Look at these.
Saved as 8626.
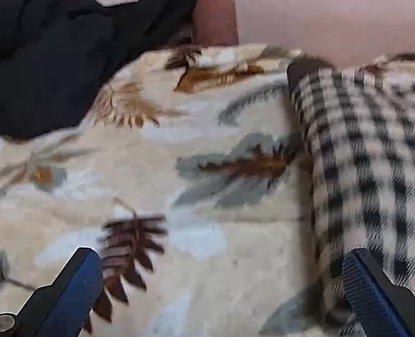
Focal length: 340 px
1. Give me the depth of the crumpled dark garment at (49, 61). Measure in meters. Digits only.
0.465
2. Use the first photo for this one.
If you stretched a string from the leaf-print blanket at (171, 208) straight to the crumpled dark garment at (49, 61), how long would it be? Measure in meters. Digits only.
0.330
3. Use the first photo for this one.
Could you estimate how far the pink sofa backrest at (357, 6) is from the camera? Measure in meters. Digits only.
0.549
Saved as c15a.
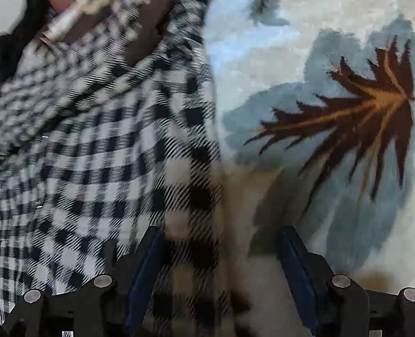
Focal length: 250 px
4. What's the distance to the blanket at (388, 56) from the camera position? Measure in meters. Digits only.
0.120
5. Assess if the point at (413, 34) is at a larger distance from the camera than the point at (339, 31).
No
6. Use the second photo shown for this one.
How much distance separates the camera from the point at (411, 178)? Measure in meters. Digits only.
0.093
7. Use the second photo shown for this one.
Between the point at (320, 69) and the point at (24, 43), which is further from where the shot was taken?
point at (24, 43)
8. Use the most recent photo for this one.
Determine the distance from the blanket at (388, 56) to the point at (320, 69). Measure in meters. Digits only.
0.049
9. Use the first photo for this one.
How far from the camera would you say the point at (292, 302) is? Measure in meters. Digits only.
0.219
